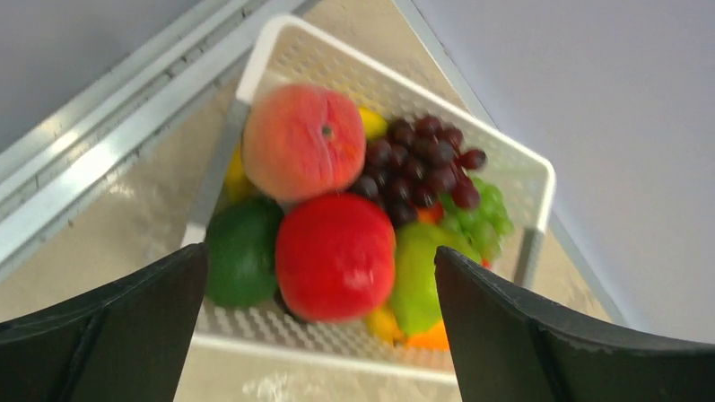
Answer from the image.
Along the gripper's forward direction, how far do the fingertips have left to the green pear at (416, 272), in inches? around 1.9 inches
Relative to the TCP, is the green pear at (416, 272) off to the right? yes
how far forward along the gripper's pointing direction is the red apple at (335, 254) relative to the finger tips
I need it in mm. around 34 millimeters
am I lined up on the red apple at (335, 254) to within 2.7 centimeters no
